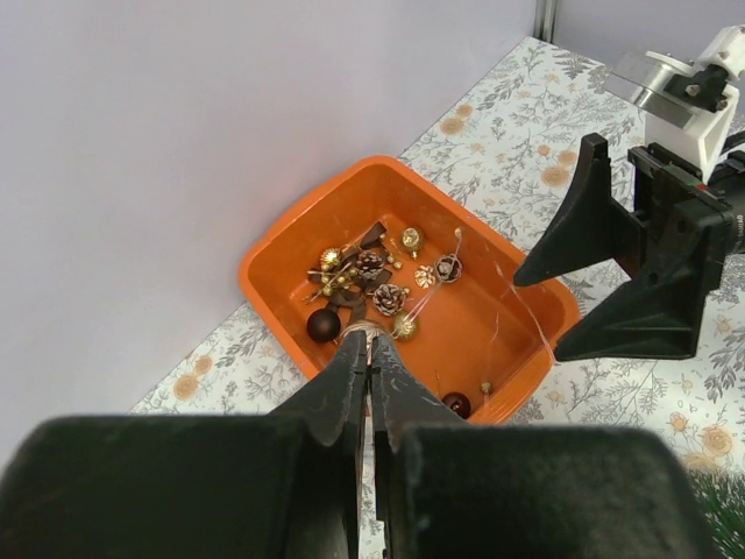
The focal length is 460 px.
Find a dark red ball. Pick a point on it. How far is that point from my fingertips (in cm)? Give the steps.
Where the fingertips would meet: pixel (368, 342), depth: about 14.9 cm
Dark red ball: pixel (324, 323), depth: about 62.2 cm
Forward = object depth - fingertip depth = 62.2 - 14.9 = 47.3 cm
Right of the fingertips: about -6.6 cm
Down from the fingertips: about 3.4 cm
Distance = sqrt(forward^2 + right^2 + down^2) = sqrt(47.3^2 + (-6.6)^2 + 3.4^2) = 47.9 cm
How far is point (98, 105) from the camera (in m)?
0.415
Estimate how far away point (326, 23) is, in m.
0.534
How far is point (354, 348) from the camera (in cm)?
12.5
